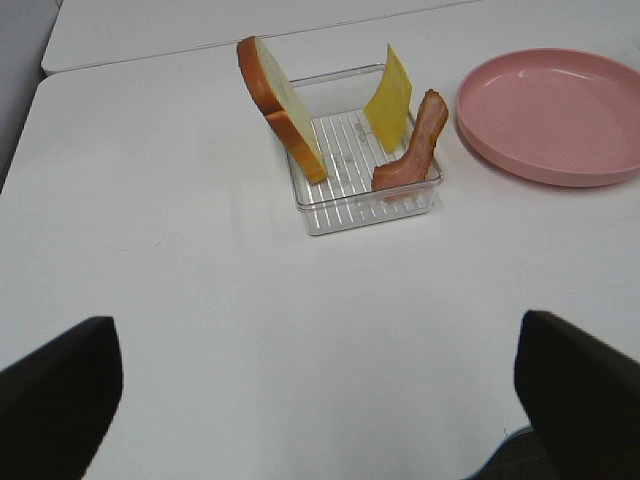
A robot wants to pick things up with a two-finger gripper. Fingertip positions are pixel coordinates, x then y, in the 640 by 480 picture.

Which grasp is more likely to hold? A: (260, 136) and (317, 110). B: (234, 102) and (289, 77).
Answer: B

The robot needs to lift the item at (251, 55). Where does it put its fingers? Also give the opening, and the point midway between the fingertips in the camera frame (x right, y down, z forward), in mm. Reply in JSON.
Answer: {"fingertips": [[229, 80], [289, 79]], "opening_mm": 55, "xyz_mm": [-54, -125, 447]}

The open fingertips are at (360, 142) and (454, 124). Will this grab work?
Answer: Yes

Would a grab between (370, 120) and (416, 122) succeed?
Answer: No

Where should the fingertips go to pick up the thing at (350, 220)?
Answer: [[361, 169], [380, 223]]

